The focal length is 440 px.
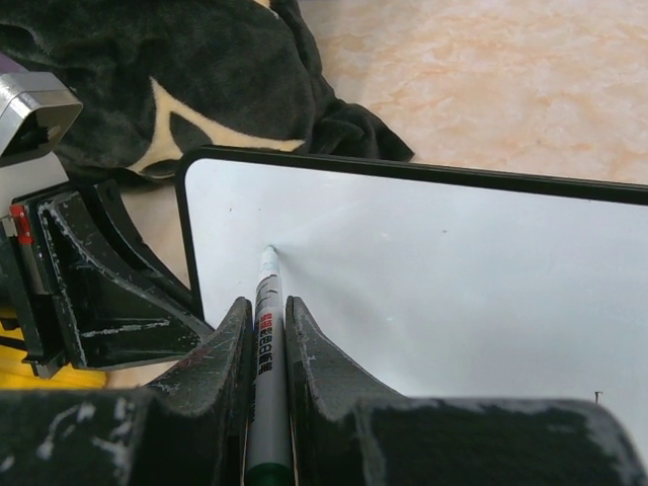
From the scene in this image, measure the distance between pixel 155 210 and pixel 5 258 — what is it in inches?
9.59

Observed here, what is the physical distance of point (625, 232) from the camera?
141mm

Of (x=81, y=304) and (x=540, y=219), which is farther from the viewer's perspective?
(x=81, y=304)

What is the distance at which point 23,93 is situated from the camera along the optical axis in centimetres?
16.8

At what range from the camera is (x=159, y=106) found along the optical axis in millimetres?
340

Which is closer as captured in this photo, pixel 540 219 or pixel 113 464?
pixel 113 464

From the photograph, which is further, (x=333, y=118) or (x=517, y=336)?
(x=333, y=118)

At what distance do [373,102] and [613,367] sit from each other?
345mm

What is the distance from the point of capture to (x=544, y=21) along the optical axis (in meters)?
0.459

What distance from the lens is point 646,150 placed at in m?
0.371

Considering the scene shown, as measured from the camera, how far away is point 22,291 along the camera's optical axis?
20.3 cm

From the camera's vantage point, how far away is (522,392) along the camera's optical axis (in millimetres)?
186

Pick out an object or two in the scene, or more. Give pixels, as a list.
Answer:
- marker [265, 335]

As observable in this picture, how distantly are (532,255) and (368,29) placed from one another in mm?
428

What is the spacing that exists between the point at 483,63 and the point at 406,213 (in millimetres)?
350

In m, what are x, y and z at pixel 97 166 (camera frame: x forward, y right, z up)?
(0.385, -0.209, 0.071)

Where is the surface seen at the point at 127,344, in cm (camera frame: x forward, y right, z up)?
(22.9, -10.7, -5.5)

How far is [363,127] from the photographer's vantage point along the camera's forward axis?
1.344 ft
